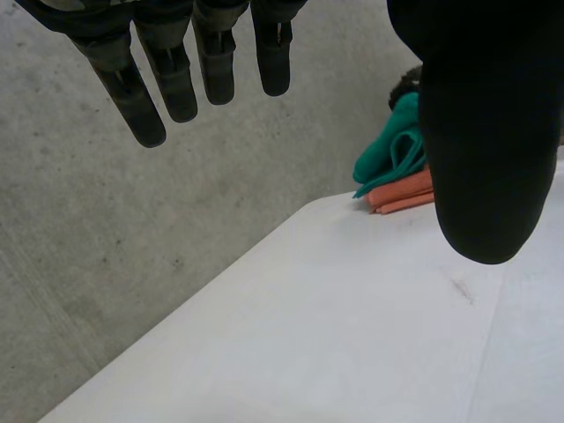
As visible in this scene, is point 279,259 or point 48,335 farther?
point 279,259

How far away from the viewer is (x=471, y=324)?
1.035 ft

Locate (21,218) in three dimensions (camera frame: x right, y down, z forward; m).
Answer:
(-0.395, 0.006, 0.518)

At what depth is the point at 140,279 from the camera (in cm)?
63.2

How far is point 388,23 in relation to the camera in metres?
1.545

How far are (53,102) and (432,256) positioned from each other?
2.074ft

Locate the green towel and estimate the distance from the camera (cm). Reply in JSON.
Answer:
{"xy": [397, 150], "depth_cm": 64.0}

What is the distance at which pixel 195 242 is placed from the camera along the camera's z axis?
2.366 feet

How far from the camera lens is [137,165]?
2.147 feet

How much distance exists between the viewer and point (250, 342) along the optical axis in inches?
17.40

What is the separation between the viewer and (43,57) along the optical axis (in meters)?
0.565

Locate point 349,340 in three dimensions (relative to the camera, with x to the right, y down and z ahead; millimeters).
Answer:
(70, 134, 365)

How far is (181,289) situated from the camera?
687 millimetres

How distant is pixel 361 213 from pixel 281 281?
0.234 meters

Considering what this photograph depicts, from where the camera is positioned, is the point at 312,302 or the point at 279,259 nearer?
the point at 312,302

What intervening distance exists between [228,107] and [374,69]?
2.697 ft

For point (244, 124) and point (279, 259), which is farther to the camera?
point (244, 124)

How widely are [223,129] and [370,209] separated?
384 mm
